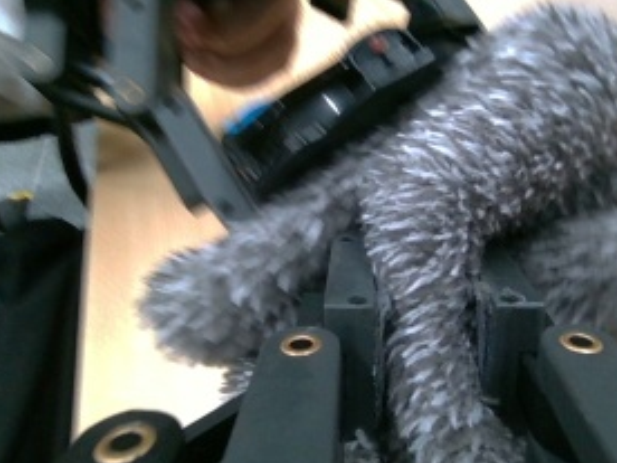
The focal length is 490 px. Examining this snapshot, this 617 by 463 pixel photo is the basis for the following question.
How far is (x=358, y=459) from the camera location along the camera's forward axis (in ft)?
0.238

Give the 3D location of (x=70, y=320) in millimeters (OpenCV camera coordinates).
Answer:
(-134, 51, 296)

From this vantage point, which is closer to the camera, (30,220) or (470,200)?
(470,200)

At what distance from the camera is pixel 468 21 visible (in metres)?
0.124

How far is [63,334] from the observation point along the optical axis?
290 millimetres

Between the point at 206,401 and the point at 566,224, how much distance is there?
0.496 feet

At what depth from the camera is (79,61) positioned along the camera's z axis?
0.420ft

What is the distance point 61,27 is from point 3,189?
5.310ft

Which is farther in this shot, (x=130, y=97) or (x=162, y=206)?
(x=162, y=206)

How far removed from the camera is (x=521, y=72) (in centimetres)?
8.1

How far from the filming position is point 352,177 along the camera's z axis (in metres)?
0.090

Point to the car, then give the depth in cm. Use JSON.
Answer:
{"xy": [331, 101], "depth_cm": 11.8}

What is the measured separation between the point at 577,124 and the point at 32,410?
268 mm

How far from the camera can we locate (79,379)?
0.700ft

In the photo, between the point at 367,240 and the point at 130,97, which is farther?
the point at 130,97

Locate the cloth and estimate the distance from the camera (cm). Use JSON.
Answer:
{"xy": [437, 332], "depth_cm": 7.4}

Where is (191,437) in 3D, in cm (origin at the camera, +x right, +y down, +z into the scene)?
(-1.5, 2.6, 6.5)

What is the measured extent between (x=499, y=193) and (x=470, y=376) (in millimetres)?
31

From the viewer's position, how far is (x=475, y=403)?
71 mm
